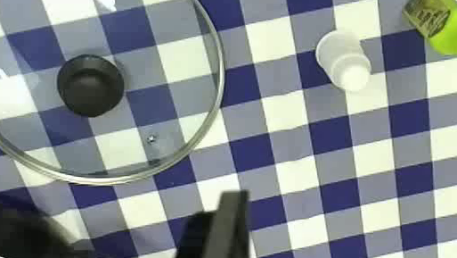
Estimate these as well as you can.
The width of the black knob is 2 inches.
